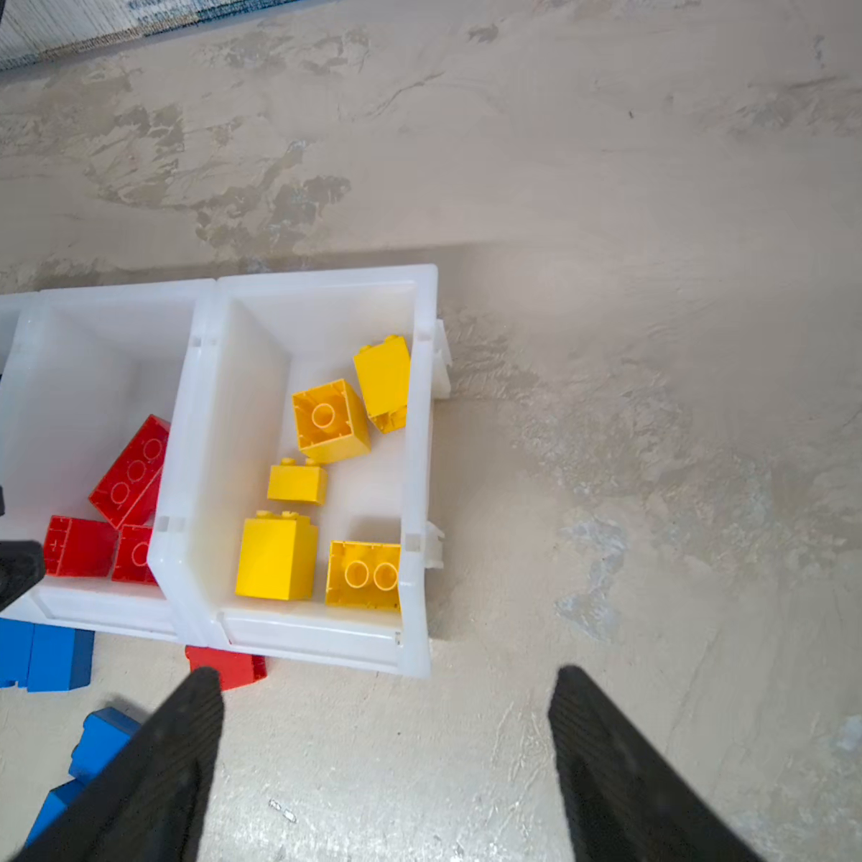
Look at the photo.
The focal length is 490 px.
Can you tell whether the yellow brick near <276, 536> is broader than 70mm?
no
